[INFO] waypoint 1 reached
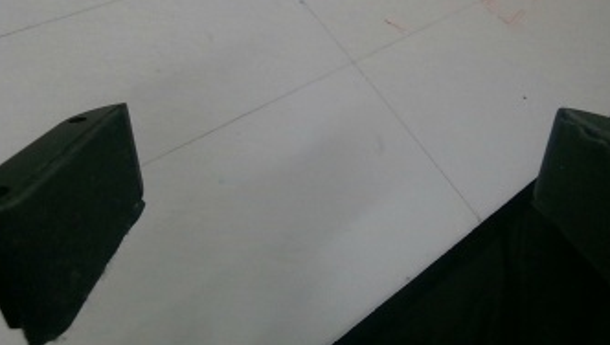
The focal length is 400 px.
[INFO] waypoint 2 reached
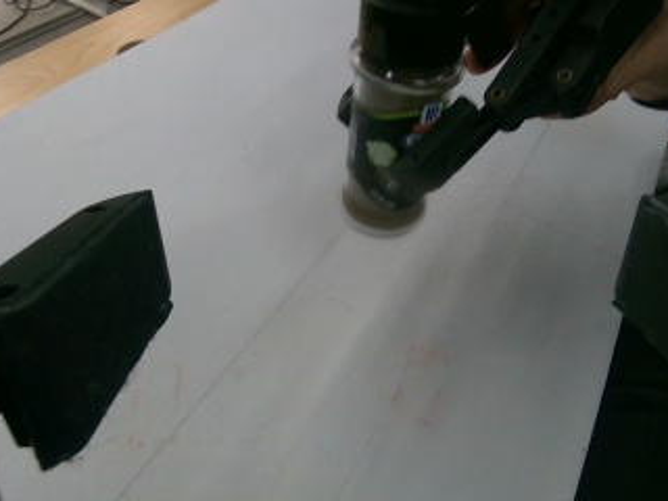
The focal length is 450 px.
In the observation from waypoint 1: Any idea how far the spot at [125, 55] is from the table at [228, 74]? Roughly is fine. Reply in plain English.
Measured in 3D, the distance from the spot at [125, 55] to the table at [228, 74] is 51 mm.

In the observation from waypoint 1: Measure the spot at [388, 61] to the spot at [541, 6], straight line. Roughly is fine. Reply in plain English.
The Euclidean distance from the spot at [388, 61] to the spot at [541, 6] measures 136 mm.

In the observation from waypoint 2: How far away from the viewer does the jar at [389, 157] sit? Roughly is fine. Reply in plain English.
From the lens, the jar at [389, 157] is about 173 mm away.

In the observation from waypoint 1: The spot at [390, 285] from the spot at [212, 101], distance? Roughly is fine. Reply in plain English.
The actual distance between the spot at [390, 285] and the spot at [212, 101] is close to 120 mm.

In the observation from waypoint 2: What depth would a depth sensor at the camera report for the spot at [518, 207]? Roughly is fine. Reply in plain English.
The spot at [518, 207] has a depth from the camera of 359 mm.

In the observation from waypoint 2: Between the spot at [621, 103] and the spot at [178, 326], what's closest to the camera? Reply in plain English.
Of the spot at [621, 103] and the spot at [178, 326], the shallower in depth is the spot at [178, 326].

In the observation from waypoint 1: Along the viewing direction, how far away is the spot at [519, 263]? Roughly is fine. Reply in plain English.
The camera depth at the spot at [519, 263] is 192 mm.

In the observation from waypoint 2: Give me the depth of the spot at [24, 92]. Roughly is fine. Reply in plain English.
The photo places the spot at [24, 92] at a depth of 440 mm.

